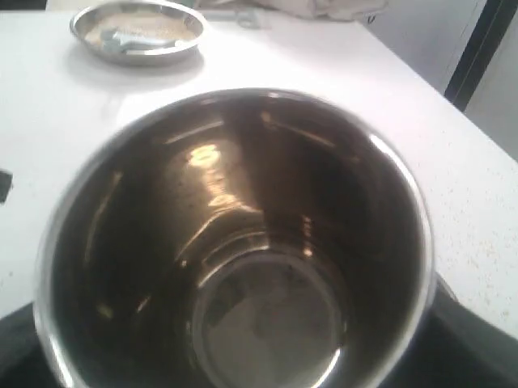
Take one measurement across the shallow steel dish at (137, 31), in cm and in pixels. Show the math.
True size ≈ 21.4 cm
Edges: (71, 33), (203, 33)
Size in pixels = 203 - 71 = 132 px
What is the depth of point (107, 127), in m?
0.55
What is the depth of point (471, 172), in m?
0.54
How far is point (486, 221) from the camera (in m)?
0.48
